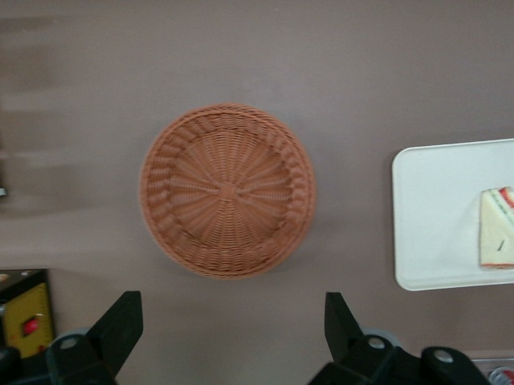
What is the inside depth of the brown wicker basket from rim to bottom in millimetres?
45

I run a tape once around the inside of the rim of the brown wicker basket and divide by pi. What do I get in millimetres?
275

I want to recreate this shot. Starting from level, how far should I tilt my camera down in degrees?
83

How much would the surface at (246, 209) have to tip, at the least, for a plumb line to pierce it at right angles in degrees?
2

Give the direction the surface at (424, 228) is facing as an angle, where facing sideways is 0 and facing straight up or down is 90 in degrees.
90

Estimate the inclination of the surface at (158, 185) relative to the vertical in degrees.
37

